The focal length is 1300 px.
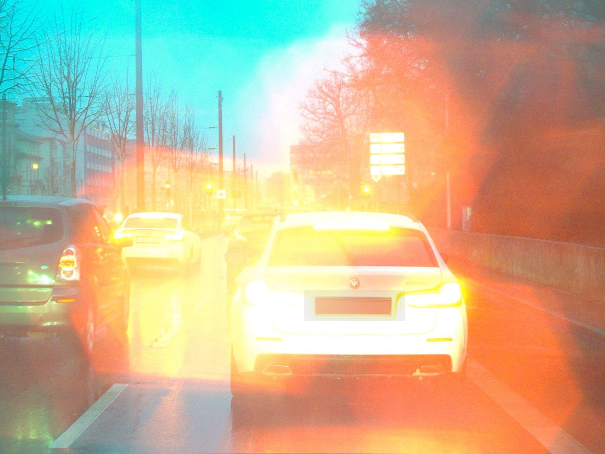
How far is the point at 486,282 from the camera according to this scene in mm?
9184

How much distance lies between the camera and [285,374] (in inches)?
362

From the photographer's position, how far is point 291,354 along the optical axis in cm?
918

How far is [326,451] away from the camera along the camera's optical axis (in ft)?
30.0

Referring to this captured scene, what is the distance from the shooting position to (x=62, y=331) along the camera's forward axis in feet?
38.3

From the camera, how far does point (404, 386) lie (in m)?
9.24

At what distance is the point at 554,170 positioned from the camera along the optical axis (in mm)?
29247

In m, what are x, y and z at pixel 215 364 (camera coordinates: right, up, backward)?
(-0.62, -0.98, -9.24)

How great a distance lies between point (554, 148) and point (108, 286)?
1845 centimetres

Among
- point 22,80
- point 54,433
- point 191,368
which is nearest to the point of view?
point 191,368

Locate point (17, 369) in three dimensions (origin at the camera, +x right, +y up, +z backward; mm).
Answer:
(-2561, -1278, -11656)

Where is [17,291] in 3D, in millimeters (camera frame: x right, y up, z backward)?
(-2568, -581, -11654)

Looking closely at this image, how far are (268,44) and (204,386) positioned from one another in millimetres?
58695

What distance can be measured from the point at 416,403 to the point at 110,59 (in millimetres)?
27863

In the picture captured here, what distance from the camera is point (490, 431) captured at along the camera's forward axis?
29.5 feet

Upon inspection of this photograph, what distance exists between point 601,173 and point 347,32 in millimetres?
42715

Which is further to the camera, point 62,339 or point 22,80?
point 22,80

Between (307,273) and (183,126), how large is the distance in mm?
57141

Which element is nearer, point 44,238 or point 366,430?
point 366,430

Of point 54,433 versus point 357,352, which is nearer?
point 357,352

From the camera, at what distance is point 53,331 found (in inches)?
459

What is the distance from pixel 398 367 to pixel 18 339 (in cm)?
407

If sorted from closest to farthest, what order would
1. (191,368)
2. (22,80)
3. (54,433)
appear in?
(191,368) < (54,433) < (22,80)
